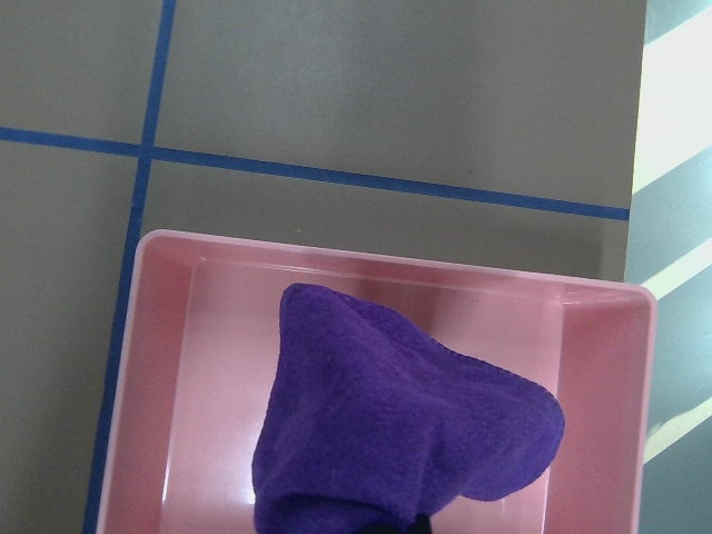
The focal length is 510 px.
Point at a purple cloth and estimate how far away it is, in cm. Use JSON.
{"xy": [401, 423], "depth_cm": 16.4}
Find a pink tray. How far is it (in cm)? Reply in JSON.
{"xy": [168, 368], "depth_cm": 37.4}
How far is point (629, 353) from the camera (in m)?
0.34
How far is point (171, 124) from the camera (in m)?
0.41
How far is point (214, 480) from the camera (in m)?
0.40
